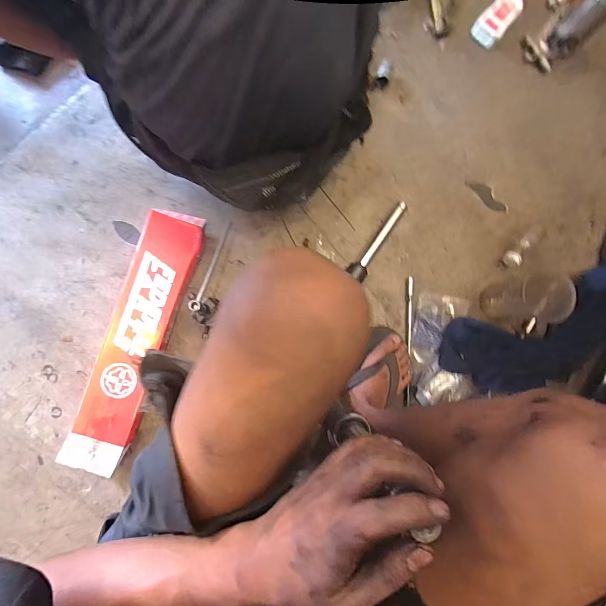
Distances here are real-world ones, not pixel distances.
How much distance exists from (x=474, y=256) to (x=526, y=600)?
24.61 inches

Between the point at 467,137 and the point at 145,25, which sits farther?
the point at 467,137

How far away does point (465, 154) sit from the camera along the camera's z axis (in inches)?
29.64

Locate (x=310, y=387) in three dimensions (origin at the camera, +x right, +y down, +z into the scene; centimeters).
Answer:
(0.5, 5.7, 22.3)

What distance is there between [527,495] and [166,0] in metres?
0.471

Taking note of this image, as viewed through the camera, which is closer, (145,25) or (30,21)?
(145,25)

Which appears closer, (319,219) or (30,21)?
(30,21)

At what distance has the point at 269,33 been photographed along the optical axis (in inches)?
12.85

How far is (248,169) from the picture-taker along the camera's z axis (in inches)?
18.65

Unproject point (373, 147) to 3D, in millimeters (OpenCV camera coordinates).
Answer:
(152, -334, 714)

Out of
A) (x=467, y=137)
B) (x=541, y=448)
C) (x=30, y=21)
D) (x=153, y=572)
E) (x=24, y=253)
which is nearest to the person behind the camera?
(x=541, y=448)

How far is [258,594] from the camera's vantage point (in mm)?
215

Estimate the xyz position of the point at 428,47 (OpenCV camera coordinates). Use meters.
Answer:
(0.284, -0.583, 0.761)

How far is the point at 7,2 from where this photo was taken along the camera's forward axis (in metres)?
0.368

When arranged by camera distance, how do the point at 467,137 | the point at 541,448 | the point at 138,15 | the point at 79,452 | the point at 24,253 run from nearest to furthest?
the point at 541,448 < the point at 138,15 < the point at 79,452 < the point at 24,253 < the point at 467,137

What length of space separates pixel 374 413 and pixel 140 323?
17.04 inches

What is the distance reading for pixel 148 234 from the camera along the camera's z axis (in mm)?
607

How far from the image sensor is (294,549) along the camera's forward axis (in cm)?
20.3

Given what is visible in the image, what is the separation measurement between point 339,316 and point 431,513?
0.115 metres

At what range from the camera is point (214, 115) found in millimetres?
387

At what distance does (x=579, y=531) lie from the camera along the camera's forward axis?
0.632ft

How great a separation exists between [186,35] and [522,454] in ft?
1.458

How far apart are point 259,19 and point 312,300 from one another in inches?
11.42
